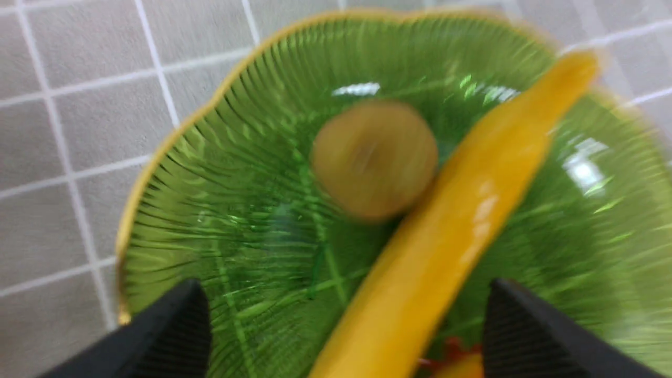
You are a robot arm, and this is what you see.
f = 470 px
Q: How far away from the viewer does the surface at (x=190, y=345) sit?
[a] 20.3 cm
[b] 10.3 cm
A: b
Q: Estimate depth: the surface at (x=517, y=295).
[a] 21.1 cm
[b] 10.3 cm
A: b
Q: Pick the farther one: the surface at (x=564, y=345) or the surface at (x=192, y=353).
[a] the surface at (x=564, y=345)
[b] the surface at (x=192, y=353)
A: b
Q: At what distance from the camera does the surface at (x=521, y=298) appear?
[a] 10.2 cm
[b] 2.2 cm
[c] 6.2 cm
[d] 3.7 cm
A: a
Q: Is the surface at (x=535, y=304) nearer the camera than the surface at (x=480, y=300), or is it the reverse?
[a] the surface at (x=535, y=304)
[b] the surface at (x=480, y=300)
A: a
